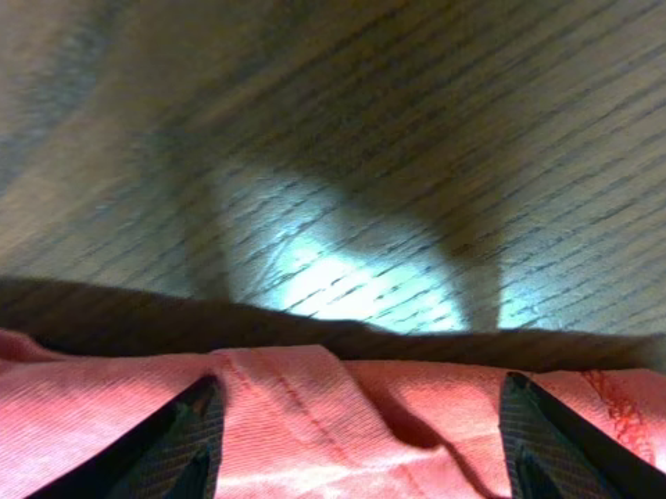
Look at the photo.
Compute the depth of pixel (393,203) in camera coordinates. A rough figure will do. I'd estimate 9 centimeters.
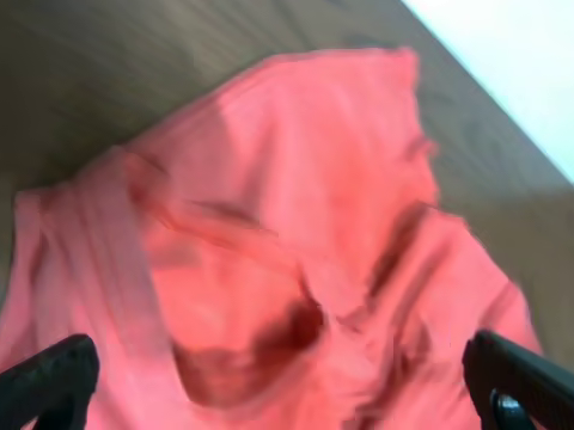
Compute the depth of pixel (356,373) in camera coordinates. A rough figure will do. I'd estimate 28 centimeters.
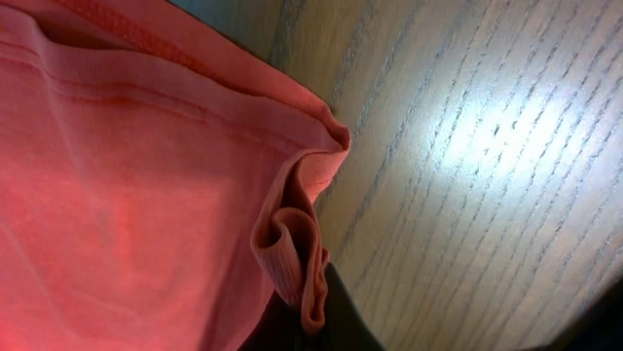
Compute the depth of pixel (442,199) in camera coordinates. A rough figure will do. I'd estimate 13 centimeters.
